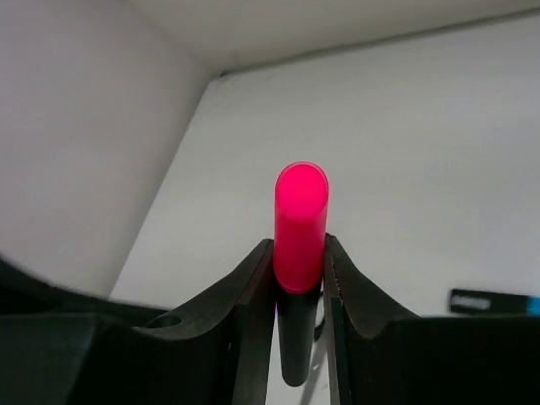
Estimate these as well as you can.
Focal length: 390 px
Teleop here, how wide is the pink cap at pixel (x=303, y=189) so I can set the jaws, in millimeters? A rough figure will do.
Approx. 14mm.
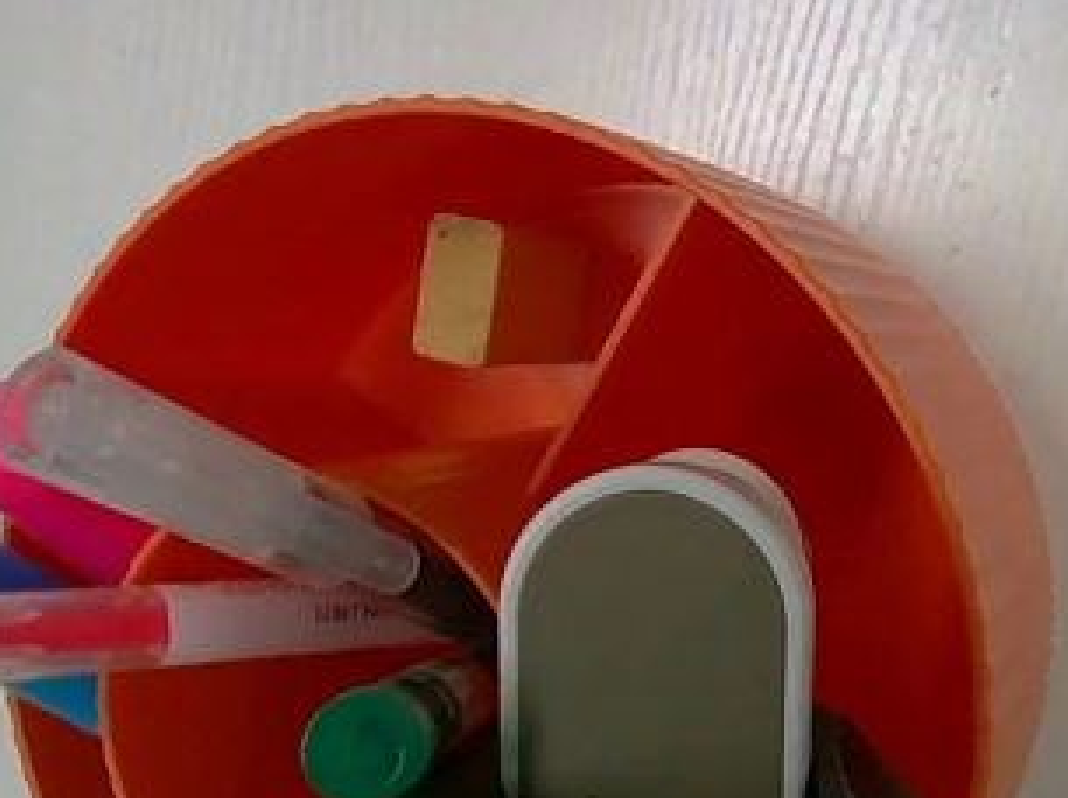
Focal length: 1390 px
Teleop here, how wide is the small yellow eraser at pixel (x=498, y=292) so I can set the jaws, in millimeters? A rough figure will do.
Approx. 20mm.
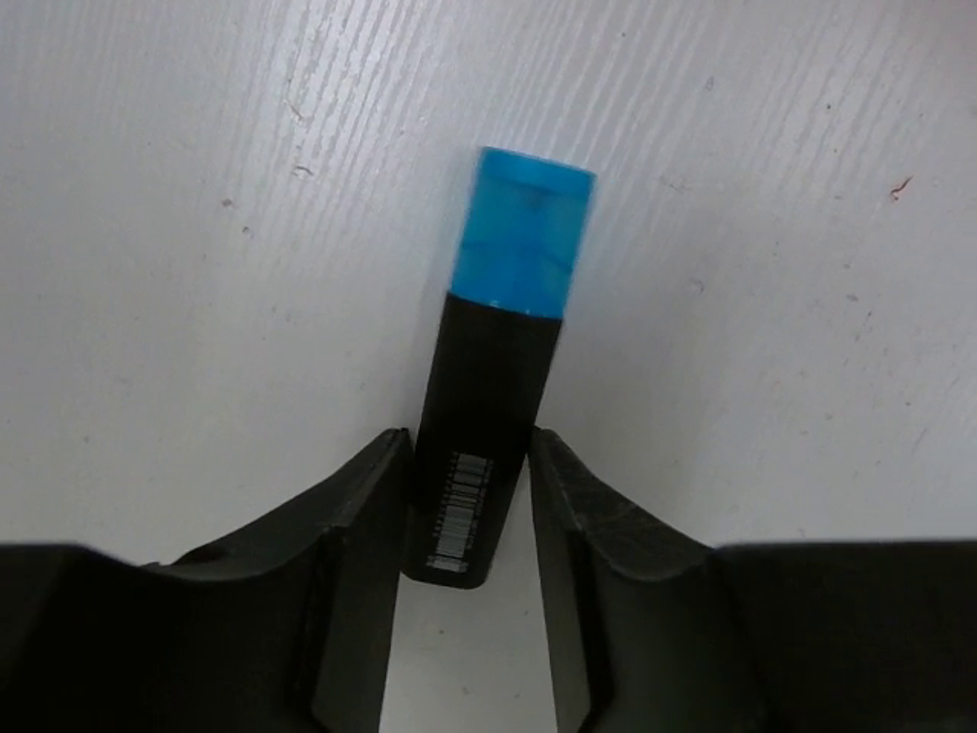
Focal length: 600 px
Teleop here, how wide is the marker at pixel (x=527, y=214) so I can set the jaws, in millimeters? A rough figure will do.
Approx. 26mm.
